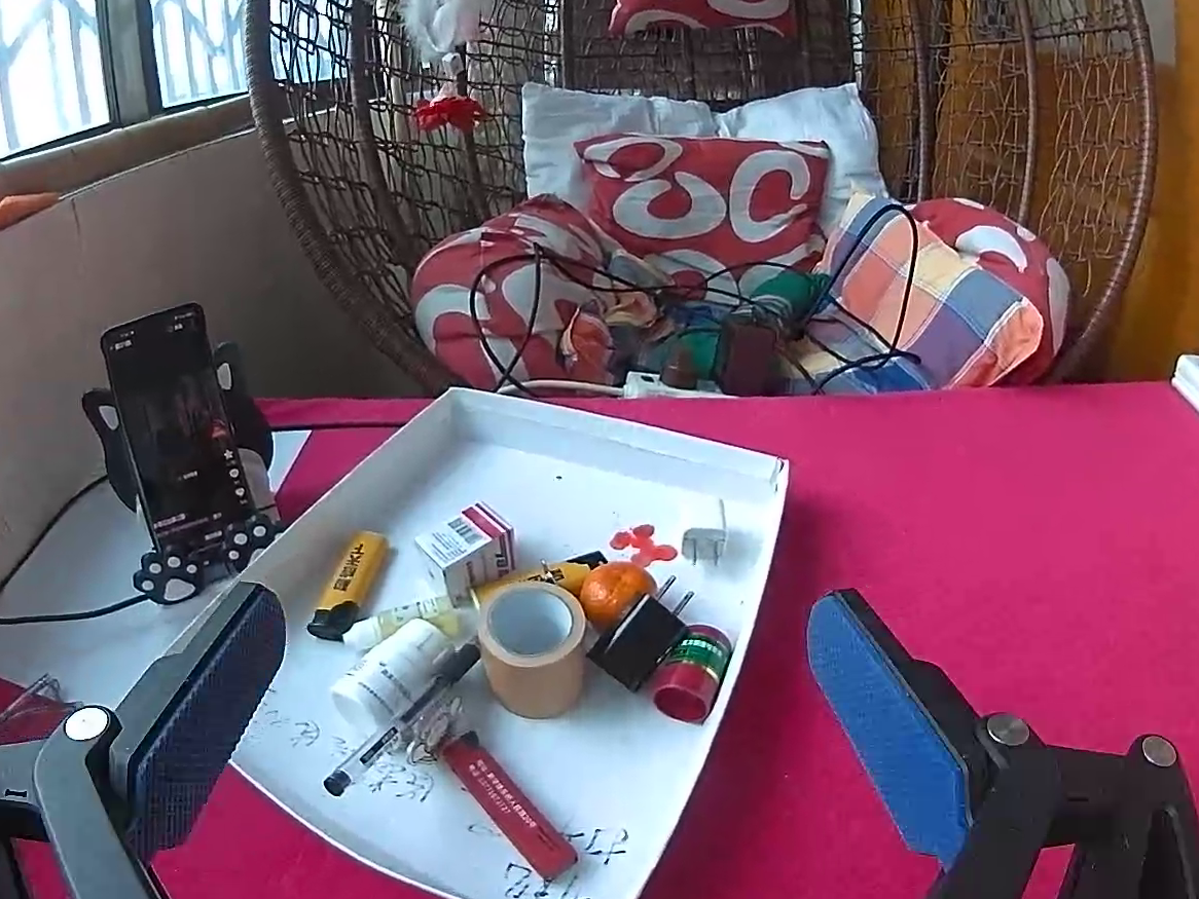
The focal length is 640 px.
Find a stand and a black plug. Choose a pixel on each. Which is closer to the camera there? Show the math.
Stand: at (172, 578), depth ≈ 32.3 cm
Black plug: at (637, 641), depth ≈ 28.2 cm
Comparison: 28.2 < 32.3
Closer to the camera: black plug
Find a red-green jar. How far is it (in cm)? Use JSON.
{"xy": [693, 670], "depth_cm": 26.7}
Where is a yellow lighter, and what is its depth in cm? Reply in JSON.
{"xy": [349, 598], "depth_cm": 33.3}
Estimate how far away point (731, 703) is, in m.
0.281
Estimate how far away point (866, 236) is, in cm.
68.9
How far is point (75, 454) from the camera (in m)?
0.435
